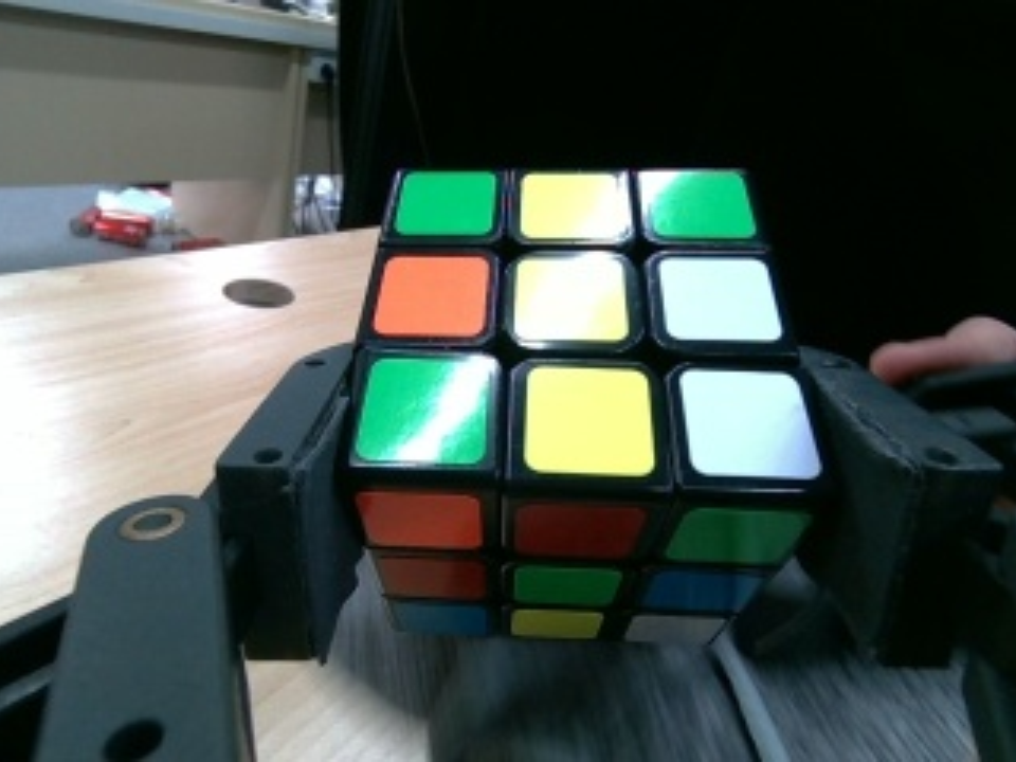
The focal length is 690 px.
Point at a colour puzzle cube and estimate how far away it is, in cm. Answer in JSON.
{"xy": [585, 477], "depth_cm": 8.4}
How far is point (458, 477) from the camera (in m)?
0.084
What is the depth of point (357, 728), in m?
0.226
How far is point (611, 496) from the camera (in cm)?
8.3
